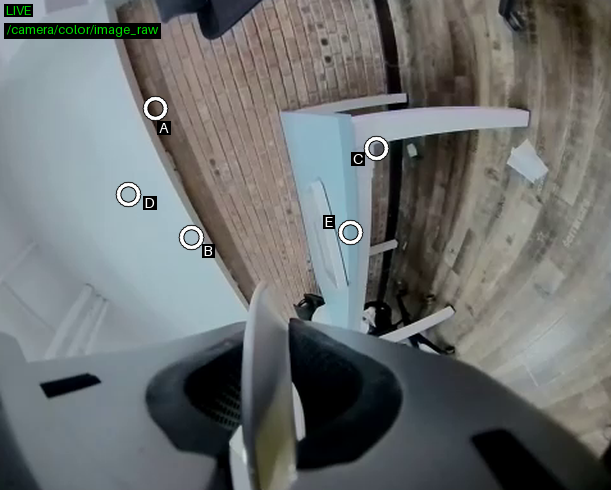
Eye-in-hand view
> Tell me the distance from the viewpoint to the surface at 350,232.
The surface at 350,232 sits about 0.449m away.
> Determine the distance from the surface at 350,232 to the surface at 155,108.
It comes to 1.175m.
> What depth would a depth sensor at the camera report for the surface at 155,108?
The surface at 155,108 sits about 0.707m away.
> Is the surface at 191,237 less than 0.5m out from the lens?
no
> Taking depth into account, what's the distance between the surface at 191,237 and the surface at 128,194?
It comes to 0.474m.
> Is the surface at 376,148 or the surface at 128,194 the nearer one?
The surface at 128,194, I think.
